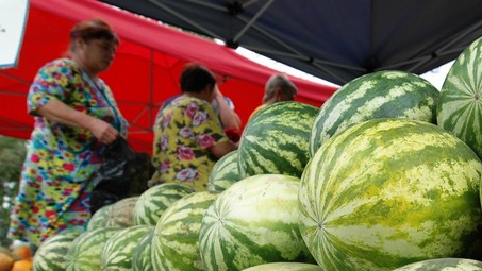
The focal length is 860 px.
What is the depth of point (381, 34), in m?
5.064
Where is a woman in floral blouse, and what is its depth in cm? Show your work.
Location: (66, 136)
Opposite edges: (38, 244), (98, 19)
Apparent size = √((98 − 38)² + (244 − 19)²) = 233 px
Physical size ≈ 110.0 cm
Distance = focal length × physical size ÷ apparent size = 860 × 110.0 ÷ 233 = 406.0 cm
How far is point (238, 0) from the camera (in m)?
4.520
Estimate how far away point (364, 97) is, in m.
2.506
